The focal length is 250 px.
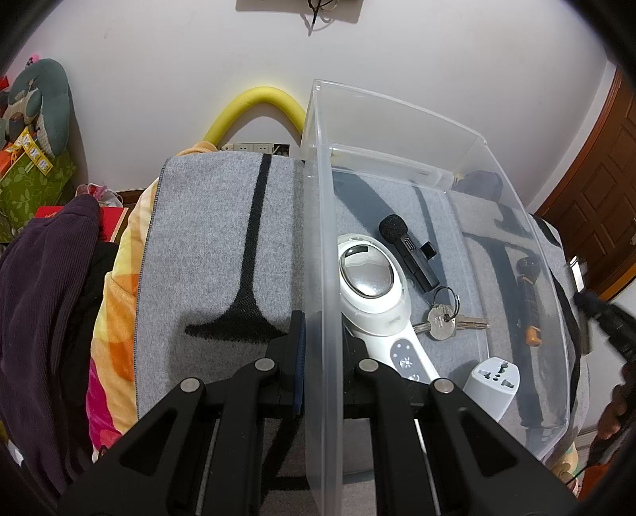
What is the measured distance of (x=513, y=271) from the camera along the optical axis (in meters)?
0.144

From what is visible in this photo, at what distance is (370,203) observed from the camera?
195mm

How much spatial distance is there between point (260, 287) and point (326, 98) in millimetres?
139

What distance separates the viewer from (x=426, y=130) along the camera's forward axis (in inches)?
6.79

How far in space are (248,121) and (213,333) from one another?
0.950 meters

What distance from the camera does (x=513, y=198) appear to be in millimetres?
142

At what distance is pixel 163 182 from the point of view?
0.157 m

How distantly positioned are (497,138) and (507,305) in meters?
1.385

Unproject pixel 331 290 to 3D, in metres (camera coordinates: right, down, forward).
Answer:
(0.004, 0.011, 0.080)

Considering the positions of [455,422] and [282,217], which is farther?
[282,217]

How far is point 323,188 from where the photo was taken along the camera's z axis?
9.3 cm

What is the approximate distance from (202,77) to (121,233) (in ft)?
2.402

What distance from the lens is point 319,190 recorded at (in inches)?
3.67

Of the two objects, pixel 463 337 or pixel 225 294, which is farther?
pixel 463 337

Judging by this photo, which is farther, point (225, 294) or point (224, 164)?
point (224, 164)

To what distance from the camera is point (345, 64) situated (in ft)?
2.281

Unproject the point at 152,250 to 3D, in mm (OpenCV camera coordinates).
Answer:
(-113, -4, 140)

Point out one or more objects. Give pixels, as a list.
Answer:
- clear plastic storage bin (318, 238)
